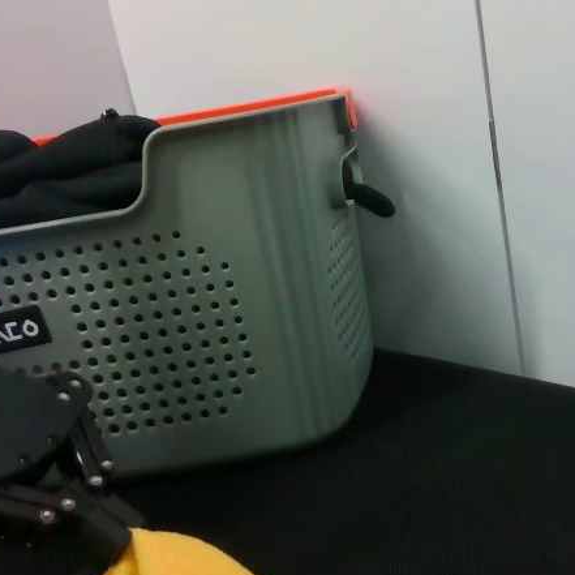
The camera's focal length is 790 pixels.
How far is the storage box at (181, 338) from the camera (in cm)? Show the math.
Actual size ≈ 18.0 cm
Edges: (144, 145), (206, 462)
Size in pixels = √((206 − 144)² + (462 − 145)²) = 323 px
Distance from the camera = focal length × actual size ÷ size in pixels = 790 × 18.0 ÷ 323 = 44.0 cm
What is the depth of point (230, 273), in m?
0.41
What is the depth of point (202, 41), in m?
0.66
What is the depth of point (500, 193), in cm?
49.1
